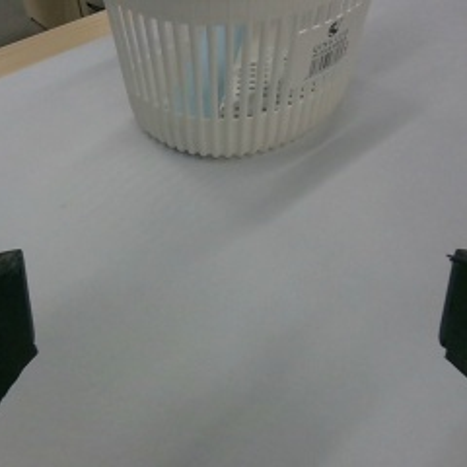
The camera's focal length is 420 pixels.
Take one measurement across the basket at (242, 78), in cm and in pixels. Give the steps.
Physical size ≈ 13.2 cm
Edge pixels: (123, 78), (349, 78)
Size in pixels = 349 - 123 = 226 px
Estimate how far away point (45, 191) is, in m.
0.250
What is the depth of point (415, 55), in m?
0.329
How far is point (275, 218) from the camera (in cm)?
22.9
